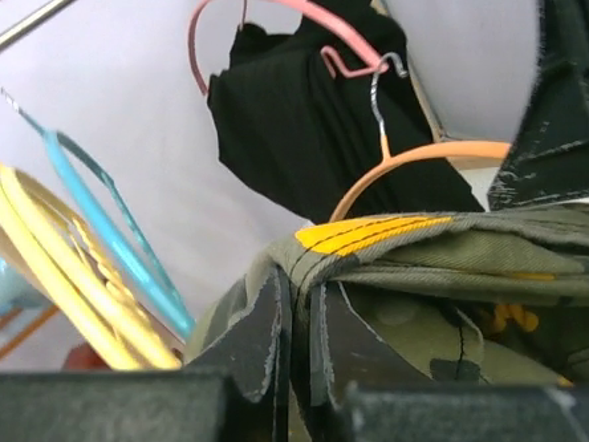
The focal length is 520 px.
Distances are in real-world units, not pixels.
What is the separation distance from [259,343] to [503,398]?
6.1 cm

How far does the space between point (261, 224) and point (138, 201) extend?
24.2 cm

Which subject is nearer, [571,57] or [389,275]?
[389,275]

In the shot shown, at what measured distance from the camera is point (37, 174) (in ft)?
2.693

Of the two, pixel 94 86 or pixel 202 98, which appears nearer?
pixel 94 86

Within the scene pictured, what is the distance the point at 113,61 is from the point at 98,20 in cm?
6.3

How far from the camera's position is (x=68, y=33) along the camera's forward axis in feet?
2.553

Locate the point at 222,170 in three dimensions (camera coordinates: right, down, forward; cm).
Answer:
(-13.2, -9.2, 95.7)

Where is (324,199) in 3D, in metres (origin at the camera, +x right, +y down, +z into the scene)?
(0.030, -0.021, 0.520)

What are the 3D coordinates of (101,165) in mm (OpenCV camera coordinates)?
(-318, -92, 863)

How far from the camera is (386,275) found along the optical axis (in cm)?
14.0

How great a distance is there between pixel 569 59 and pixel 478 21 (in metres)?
0.617

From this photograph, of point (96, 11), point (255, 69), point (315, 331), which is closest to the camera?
point (315, 331)

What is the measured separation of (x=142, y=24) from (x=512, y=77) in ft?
1.923

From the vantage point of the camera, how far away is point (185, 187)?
936 millimetres

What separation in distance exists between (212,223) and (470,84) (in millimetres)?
525

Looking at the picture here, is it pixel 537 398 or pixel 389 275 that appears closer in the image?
pixel 537 398

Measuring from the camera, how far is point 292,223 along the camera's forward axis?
1056 millimetres

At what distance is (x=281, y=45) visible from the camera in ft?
1.877

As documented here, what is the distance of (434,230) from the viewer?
155 mm

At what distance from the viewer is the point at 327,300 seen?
11.2 cm

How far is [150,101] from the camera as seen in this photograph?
862 mm

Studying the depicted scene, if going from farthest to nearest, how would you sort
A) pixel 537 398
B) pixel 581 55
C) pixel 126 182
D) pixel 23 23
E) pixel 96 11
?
pixel 126 182
pixel 96 11
pixel 23 23
pixel 581 55
pixel 537 398
